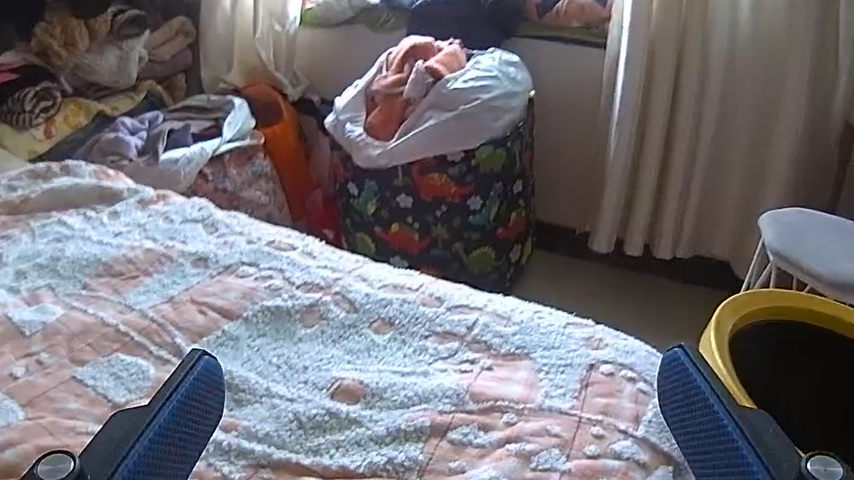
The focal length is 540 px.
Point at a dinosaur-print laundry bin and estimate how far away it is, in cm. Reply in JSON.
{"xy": [456, 217], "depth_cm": 123.9}
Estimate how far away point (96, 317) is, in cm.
34.8
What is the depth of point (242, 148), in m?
1.41
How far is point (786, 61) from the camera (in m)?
1.07
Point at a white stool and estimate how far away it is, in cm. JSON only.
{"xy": [831, 256], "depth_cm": 69.4}
